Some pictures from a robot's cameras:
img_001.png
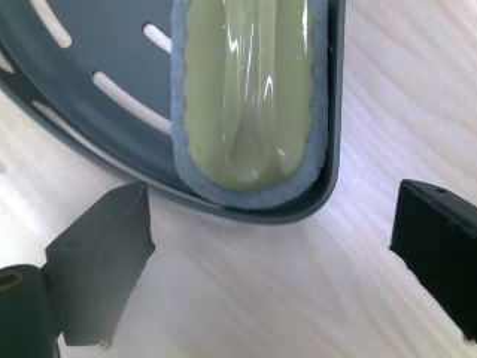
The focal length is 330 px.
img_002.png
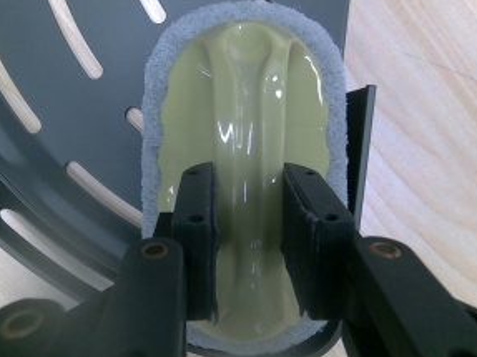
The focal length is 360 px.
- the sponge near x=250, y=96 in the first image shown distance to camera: 139mm
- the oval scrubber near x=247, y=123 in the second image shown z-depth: 95mm
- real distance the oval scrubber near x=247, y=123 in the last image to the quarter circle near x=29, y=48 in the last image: 132mm
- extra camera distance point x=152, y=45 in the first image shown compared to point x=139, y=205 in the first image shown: 96mm
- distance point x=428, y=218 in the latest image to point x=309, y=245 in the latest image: 147mm
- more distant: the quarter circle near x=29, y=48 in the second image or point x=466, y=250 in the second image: Point x=466, y=250 in the second image
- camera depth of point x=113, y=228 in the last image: 180mm
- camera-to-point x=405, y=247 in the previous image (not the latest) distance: 94mm
